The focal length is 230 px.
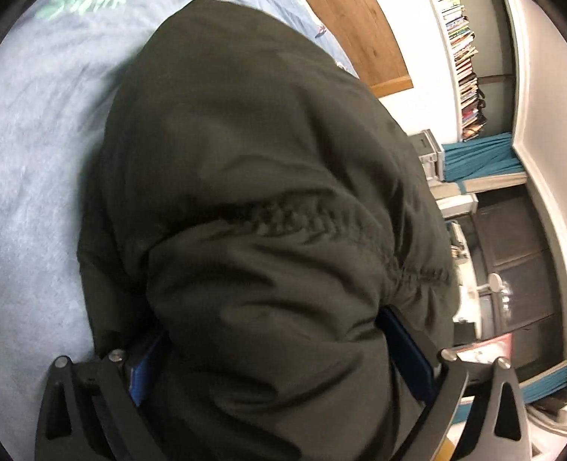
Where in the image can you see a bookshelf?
[466,62]

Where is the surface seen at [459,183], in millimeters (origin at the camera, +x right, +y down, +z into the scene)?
(1708, -478, 1730)

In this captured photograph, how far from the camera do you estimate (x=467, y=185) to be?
1.683 meters

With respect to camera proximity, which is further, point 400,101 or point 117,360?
point 400,101

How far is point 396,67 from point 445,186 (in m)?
1.233

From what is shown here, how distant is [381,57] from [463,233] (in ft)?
6.180

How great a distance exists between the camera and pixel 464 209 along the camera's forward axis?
1.782m

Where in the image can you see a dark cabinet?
(519, 268)

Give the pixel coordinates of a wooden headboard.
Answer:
(361, 35)

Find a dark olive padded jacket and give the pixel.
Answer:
(249, 155)

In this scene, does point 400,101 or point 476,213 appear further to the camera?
point 476,213

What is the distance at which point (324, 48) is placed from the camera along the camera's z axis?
66.8 centimetres

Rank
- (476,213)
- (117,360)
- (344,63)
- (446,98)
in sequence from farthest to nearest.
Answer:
(476,213), (446,98), (344,63), (117,360)

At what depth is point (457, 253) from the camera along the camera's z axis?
1.609 metres

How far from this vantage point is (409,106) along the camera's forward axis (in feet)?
4.510

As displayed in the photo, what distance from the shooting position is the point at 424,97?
126.9 cm

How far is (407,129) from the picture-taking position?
1581mm

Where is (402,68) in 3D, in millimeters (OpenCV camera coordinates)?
(774, -1072, 1084)

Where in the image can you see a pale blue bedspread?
(35,174)

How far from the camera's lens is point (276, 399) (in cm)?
5.9

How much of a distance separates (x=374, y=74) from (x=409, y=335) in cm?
160.6

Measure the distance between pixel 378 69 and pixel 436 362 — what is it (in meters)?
1.617
